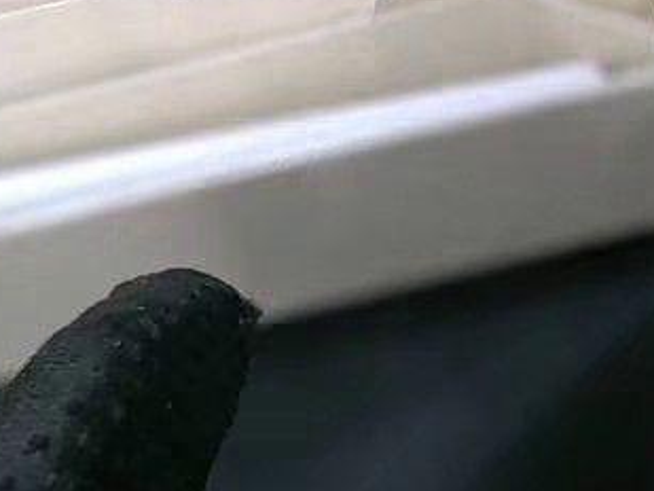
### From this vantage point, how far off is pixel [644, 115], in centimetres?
Close to 13.8 centimetres.

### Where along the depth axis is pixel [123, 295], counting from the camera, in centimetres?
The camera is 9.2 centimetres from pixel [123, 295].

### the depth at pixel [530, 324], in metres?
The camera is 0.149 metres from pixel [530, 324].

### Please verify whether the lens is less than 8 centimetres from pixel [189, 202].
no

